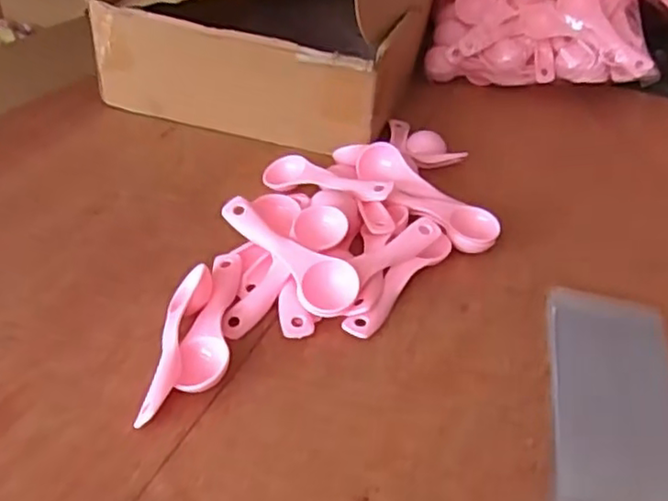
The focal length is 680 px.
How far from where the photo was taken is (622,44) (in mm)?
647

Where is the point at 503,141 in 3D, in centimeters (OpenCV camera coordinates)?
(16.0, -10.3, 64.2)

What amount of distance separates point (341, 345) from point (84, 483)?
159mm

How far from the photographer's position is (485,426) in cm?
36.7

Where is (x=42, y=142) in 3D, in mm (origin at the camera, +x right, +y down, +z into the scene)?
(-248, -92, 579)

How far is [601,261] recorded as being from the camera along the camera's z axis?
0.497 metres

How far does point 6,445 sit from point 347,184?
0.281 m

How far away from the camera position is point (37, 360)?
1.286 feet

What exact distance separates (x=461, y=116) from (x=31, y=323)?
45.0 centimetres

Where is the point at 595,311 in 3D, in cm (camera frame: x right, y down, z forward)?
(17.0, 4.0, 44.3)

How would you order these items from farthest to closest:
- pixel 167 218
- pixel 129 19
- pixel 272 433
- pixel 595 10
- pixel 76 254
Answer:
1. pixel 595 10
2. pixel 129 19
3. pixel 167 218
4. pixel 76 254
5. pixel 272 433

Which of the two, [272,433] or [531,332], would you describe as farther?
[531,332]

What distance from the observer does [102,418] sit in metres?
0.362

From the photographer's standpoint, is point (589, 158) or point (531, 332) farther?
point (589, 158)

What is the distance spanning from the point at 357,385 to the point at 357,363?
1.7 centimetres

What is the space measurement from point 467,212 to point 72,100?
1.312ft

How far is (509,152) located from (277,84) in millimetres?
224

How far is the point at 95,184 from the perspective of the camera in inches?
20.72

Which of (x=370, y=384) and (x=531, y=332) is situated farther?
(x=531, y=332)

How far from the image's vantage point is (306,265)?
42.4 centimetres

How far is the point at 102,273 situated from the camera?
44.9cm

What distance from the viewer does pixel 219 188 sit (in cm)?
54.5

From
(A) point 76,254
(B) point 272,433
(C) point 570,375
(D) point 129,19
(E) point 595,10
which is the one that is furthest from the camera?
(E) point 595,10
